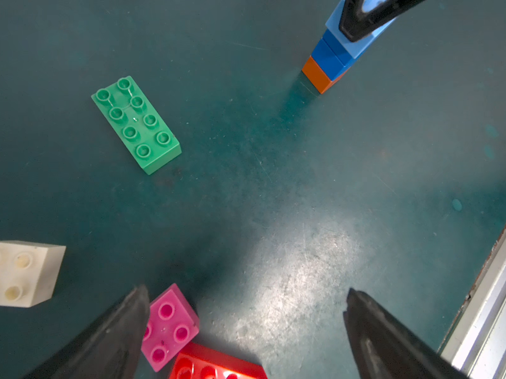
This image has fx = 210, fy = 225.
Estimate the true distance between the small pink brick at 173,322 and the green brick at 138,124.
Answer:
Approx. 5.0 in
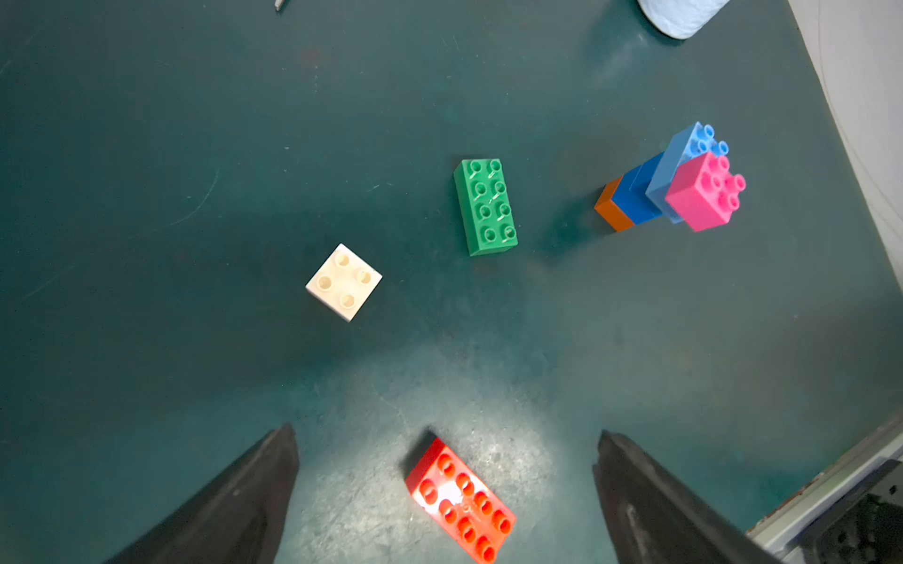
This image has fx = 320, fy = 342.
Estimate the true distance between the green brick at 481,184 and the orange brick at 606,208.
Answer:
Approx. 4.7 in
